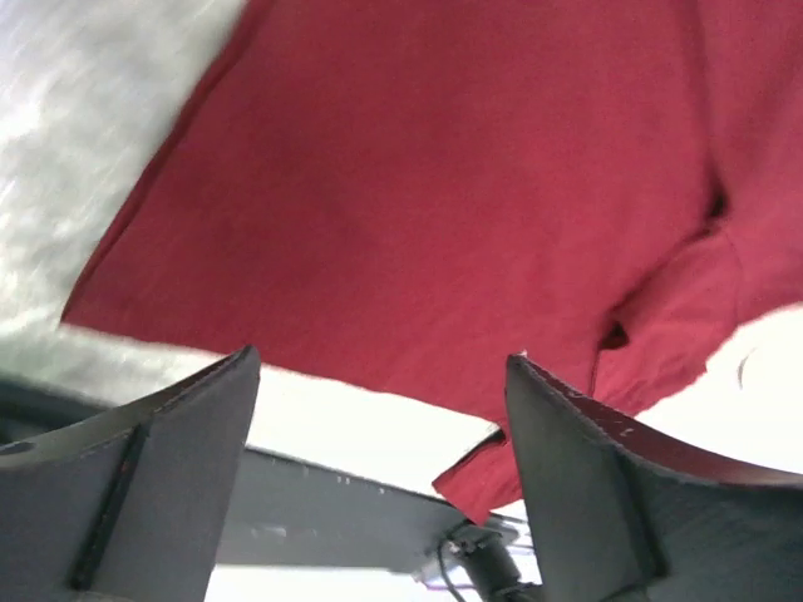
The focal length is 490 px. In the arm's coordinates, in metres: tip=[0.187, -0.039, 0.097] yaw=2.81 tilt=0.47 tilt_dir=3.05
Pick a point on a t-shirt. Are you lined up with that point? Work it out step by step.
T-shirt: at (414, 188)
Spot straight below the gripper: (291, 209)
Offset right in the picture ≈ 0.059 m
Offset up in the picture ≈ -0.004 m
Picture right, in the arm's axes = (cos(yaw), sin(yaw)) = (cos(2.81), sin(2.81)) = (-0.946, 0.326)
Picture up, in the arm's axes = (-sin(yaw), cos(yaw)) = (-0.326, -0.946)
Move = offset right × picture right + offset up × picture up = 0.059 × (-0.946, 0.326) + (-0.004) × (-0.326, -0.946) = (-0.055, 0.023) m
Goal = tip + move = (0.187, -0.039) + (-0.055, 0.023) = (0.132, -0.016) m
Length of the move = √((-0.055)² + 0.023²) = 0.060 m
Lined up (within 0.02 m)? 0.060 ≥ 0.02, so no
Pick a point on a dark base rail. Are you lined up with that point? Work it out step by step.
Dark base rail: at (326, 502)
Spot straight below the gripper: (291, 209)
Offset right in the picture ≈ -0.012 m, ignoring height (the point only appears right of the landing spot because of the viewpoint)
Offset up in the picture ≈ -0.275 m
Picture right, in the arm's axes = (cos(yaw), sin(yaw)) = (cos(2.81), sin(2.81)) = (-0.946, 0.326)
Picture up, in the arm's axes = (-sin(yaw), cos(yaw)) = (-0.326, -0.946)
Move = offset right × picture right + offset up × picture up = -0.012 × (-0.946, 0.326) + (-0.275) × (-0.326, -0.946) = (0.101, 0.256) m
Goal = tip + move = (0.187, -0.039) + (0.101, 0.256) = (0.288, 0.217) m
Length of the move = √(0.101² + 0.256²) = 0.275 m
Lined up (within 0.02 m)? 0.275 ≥ 0.02, so no
